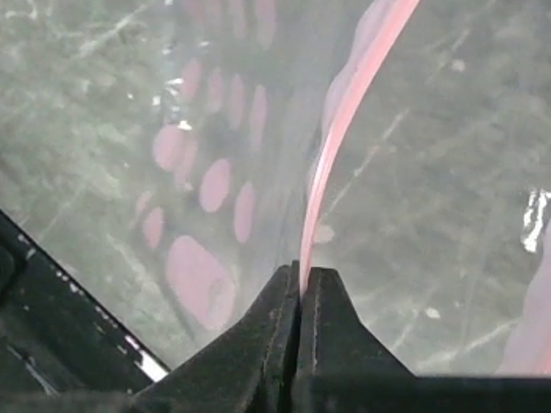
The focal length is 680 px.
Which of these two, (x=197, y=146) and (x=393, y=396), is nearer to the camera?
(x=393, y=396)

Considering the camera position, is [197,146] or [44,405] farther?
[197,146]

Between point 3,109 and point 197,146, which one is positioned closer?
point 197,146

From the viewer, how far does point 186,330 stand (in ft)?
1.43

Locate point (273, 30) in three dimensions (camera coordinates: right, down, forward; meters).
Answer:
(0.000, -0.108, 0.420)

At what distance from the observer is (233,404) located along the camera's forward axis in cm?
7.5

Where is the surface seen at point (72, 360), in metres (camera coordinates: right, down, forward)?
(-0.131, 0.100, 0.458)

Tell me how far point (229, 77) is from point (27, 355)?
227 mm

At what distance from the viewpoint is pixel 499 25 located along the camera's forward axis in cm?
37.6

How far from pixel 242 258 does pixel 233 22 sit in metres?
0.15

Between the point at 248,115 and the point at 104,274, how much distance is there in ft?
0.46

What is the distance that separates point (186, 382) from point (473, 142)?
32.6 centimetres

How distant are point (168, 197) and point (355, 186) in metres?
0.12

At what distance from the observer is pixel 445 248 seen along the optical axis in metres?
0.39

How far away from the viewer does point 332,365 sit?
0.09 meters

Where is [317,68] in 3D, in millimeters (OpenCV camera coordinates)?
(27, -84, 413)

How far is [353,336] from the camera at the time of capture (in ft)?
0.33

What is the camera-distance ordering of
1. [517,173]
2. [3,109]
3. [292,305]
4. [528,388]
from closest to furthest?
1. [528,388]
2. [292,305]
3. [517,173]
4. [3,109]

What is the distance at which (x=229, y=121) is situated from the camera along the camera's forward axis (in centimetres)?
42.7

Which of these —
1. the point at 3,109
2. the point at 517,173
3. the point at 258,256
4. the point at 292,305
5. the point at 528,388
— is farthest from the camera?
the point at 3,109

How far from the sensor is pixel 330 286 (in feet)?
0.41

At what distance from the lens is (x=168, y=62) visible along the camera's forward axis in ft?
1.45

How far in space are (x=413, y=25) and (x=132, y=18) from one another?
0.18 meters
